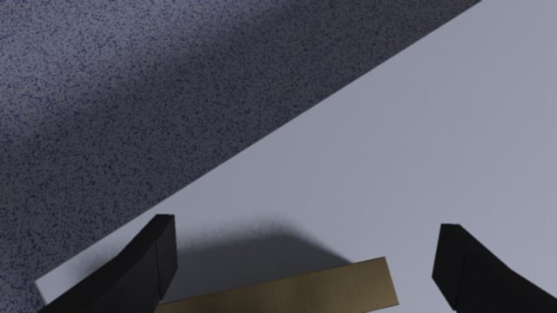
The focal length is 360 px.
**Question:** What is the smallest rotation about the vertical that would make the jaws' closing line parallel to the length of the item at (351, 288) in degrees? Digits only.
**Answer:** 13

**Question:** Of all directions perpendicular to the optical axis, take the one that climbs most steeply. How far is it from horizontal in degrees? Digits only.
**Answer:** 22

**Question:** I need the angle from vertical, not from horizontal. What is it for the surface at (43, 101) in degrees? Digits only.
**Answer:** 90

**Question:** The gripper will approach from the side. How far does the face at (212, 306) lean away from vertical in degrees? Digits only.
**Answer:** 90

